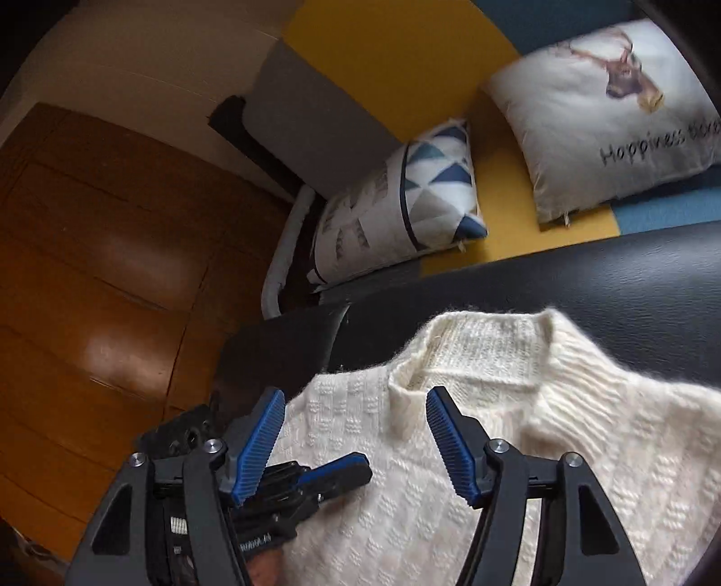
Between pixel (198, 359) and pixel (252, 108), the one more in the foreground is pixel (252, 108).
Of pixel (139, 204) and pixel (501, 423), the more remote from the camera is pixel (139, 204).
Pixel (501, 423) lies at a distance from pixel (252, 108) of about 940 millimetres.
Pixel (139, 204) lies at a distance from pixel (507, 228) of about 1379 millimetres.
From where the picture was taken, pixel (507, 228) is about 383 millimetres away.
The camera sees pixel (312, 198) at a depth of 856 millimetres.
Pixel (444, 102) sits 447 millimetres from the camera.
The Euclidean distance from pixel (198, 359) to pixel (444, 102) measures 1228 millimetres.
